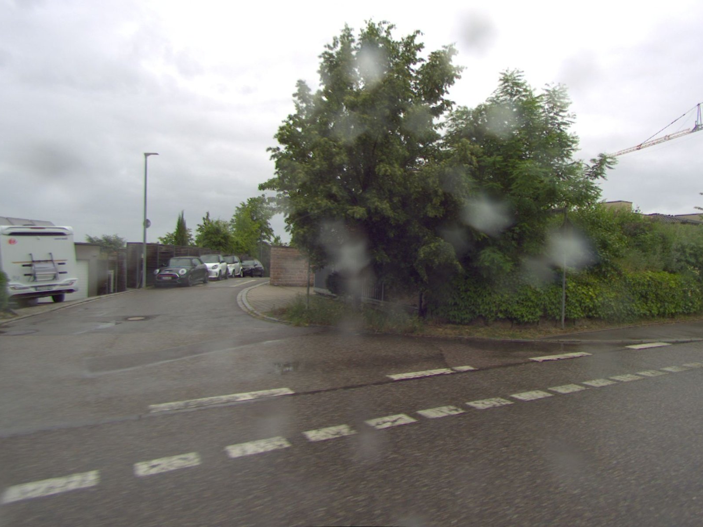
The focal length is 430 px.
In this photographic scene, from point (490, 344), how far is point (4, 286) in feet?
44.1

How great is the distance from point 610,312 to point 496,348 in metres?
3.61

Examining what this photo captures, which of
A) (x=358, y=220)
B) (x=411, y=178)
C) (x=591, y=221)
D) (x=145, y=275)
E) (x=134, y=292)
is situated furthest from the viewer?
(x=145, y=275)

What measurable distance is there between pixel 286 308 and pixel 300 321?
1.83 metres

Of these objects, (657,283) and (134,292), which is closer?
(657,283)

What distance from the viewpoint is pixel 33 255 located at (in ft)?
51.6

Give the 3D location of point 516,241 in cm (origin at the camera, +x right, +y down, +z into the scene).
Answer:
(436, -55, 1140)

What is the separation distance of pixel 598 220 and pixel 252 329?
1018cm

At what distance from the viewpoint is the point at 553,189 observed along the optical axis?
10.2 metres

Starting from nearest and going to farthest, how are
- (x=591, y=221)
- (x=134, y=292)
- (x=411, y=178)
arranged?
(x=411, y=178) < (x=591, y=221) < (x=134, y=292)

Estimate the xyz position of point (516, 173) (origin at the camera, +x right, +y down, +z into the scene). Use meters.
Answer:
(3.67, -1.91, 9.53)

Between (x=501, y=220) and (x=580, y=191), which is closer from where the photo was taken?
(x=580, y=191)

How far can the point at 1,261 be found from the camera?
49.3 feet

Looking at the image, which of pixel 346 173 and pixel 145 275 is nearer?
pixel 346 173

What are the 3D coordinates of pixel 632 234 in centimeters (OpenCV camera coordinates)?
(949, -93, 1448)

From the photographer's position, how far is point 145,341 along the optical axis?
772 centimetres

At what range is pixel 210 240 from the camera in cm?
3231

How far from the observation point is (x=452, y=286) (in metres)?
10.6

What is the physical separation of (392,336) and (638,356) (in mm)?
4734

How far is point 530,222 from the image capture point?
12.0 meters

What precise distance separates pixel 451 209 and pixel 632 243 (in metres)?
6.87

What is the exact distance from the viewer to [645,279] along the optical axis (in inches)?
488

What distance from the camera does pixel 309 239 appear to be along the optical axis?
32.1ft
